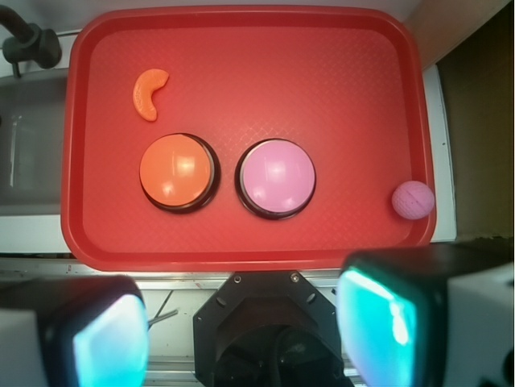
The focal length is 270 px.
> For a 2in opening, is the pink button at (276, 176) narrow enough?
no
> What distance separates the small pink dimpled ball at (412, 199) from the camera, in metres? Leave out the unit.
0.26
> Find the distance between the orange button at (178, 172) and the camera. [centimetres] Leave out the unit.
27
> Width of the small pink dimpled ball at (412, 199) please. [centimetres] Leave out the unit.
4
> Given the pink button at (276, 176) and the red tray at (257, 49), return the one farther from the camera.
red tray
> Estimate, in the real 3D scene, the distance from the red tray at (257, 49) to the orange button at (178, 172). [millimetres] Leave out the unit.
181
